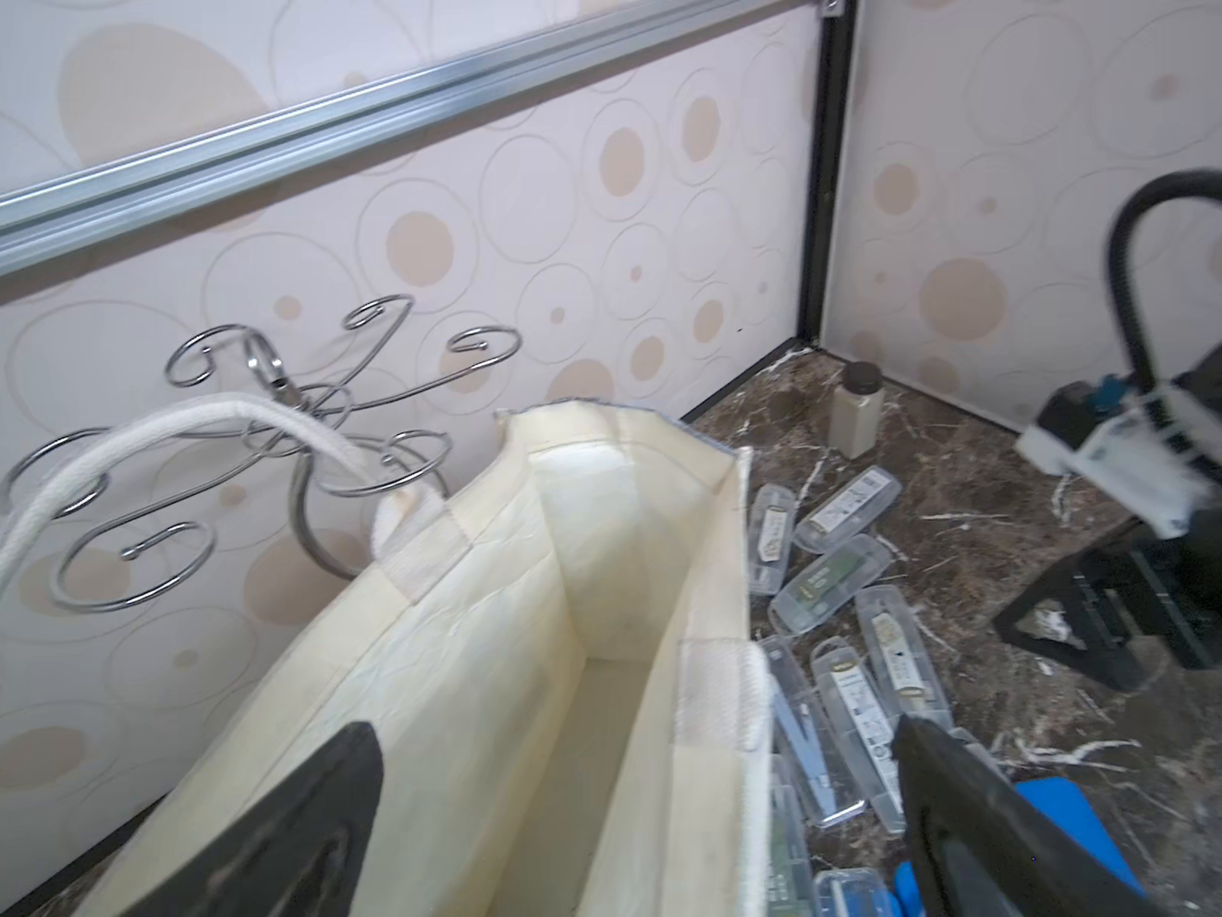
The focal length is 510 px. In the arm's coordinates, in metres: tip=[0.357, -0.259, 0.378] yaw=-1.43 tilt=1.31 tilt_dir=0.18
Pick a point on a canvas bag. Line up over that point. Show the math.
Canvas bag: at (464, 674)
Spot straight below the gripper: (685, 886)
Error right in the picture ≈ -0.125 m
Error up in the picture ≈ 0.106 m
Picture right, in the arm's axes = (cos(yaw), sin(yaw)) = (cos(-1.43), sin(-1.43)) = (0.140, -0.990)
Picture up, in the arm's axes = (-sin(yaw), cos(yaw)) = (0.990, 0.140)
Move = error right × picture right + error up × picture up = -0.125 × (0.140, -0.990) + 0.106 × (0.990, 0.140) = (0.087, 0.139) m
New position = tip + move = (0.357, -0.259) + (0.087, 0.139) = (0.444, -0.120) m
Length of the move = √(0.087² + 0.139²) = 0.164 m
Lined up before the move (within 0.02 m)? 0.164 ≥ 0.02, so no
